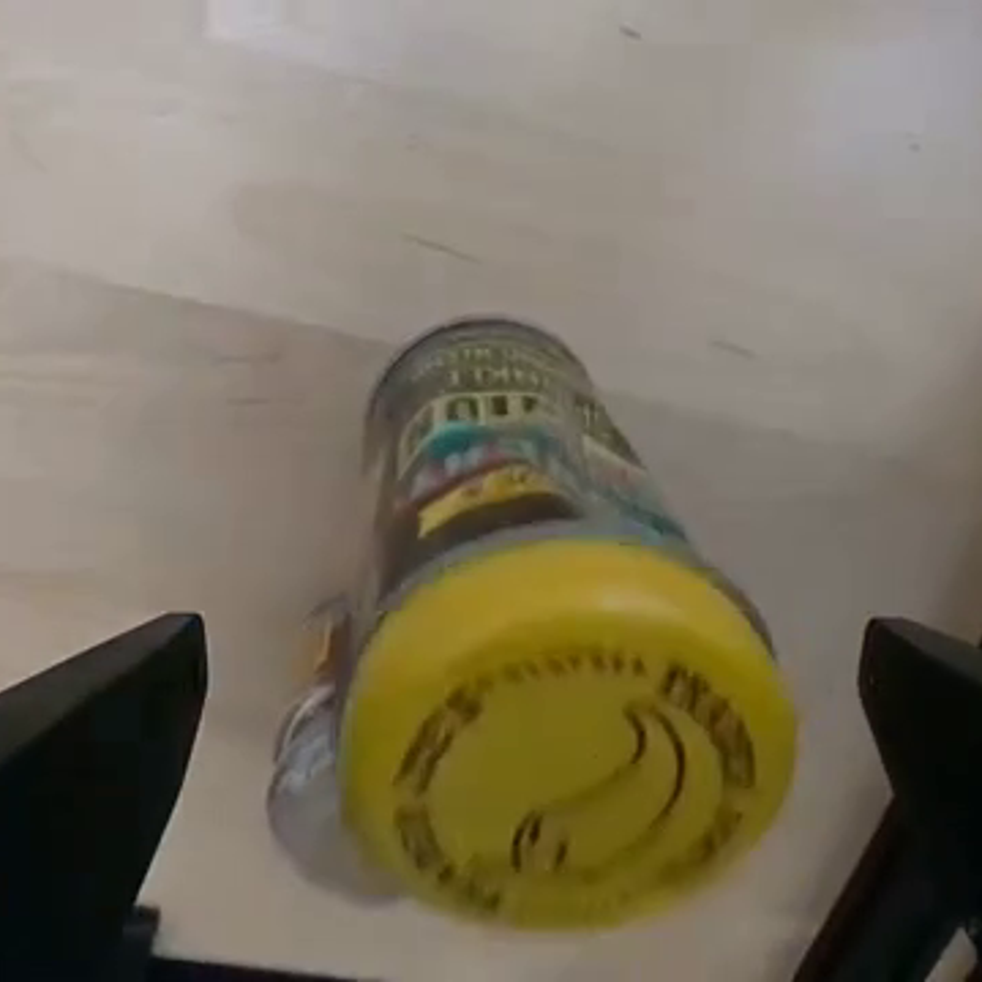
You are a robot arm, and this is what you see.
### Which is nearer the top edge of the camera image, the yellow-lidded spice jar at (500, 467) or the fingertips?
The yellow-lidded spice jar at (500, 467) is nearer the top of the camera image than the fingertips.

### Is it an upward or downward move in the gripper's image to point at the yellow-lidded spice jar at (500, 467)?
Needs to go up.

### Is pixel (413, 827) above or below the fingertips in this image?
Pixel (413, 827) appears below the fingertips in the image.

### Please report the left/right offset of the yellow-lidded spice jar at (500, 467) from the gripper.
For the yellow-lidded spice jar at (500, 467): 0.4 centimetres to the left.

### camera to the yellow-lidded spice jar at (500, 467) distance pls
Roughly 10.9 centimetres from the viewpoint.

